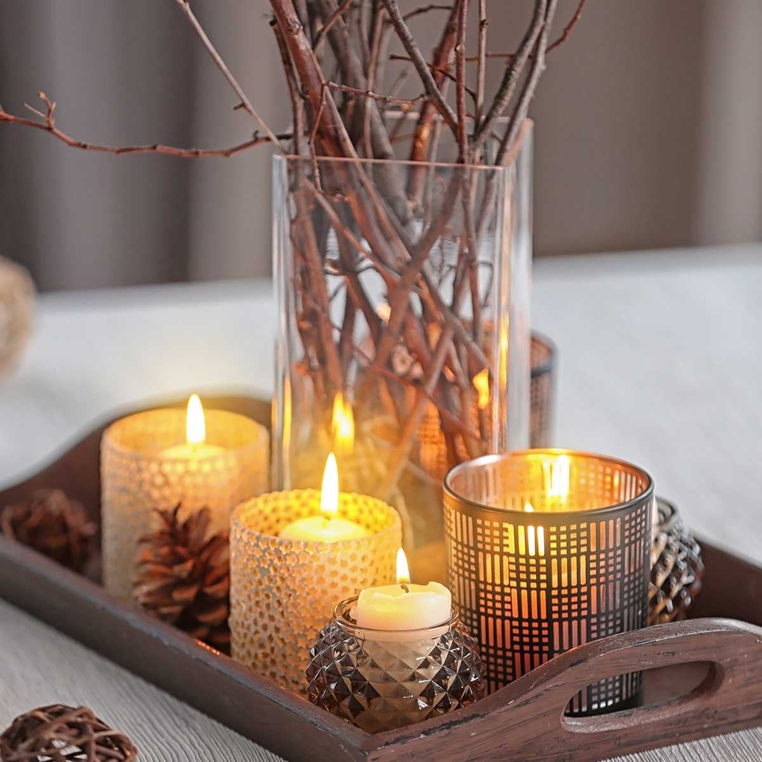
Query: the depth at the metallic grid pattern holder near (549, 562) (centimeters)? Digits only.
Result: 65
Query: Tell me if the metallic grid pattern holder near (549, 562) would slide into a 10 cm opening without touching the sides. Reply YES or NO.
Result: YES.
